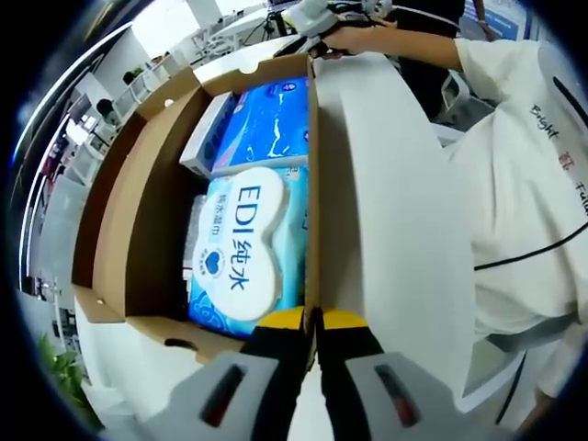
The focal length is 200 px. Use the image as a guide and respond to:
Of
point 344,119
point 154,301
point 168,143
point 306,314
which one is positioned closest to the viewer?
point 306,314

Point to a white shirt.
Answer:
(524, 184)

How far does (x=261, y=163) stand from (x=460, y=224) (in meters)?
0.207

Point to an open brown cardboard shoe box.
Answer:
[139, 211]

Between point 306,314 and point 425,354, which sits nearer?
point 306,314

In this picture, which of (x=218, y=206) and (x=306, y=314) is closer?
(x=306, y=314)

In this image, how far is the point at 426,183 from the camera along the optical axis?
181 millimetres

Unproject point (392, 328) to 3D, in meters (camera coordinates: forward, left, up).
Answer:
(0.143, -0.076, -0.094)

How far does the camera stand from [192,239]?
0.553 feet

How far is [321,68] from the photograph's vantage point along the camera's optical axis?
0.957 ft

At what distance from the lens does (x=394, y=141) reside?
205mm

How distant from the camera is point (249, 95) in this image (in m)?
0.193

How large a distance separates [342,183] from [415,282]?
4.87 inches

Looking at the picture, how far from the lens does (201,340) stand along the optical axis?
0.101 m

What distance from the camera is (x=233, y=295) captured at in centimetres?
11.5

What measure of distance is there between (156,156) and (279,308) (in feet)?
0.595

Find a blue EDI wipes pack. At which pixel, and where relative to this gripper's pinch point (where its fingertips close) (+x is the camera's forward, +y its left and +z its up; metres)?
(243,248), offset (-0.001, 0.040, 0.034)

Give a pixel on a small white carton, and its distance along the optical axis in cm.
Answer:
[206,139], 17.1 cm

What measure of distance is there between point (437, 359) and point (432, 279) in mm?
85

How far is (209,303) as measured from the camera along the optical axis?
0.409 feet

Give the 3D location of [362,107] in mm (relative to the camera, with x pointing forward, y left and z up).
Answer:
(233, -77, 164)
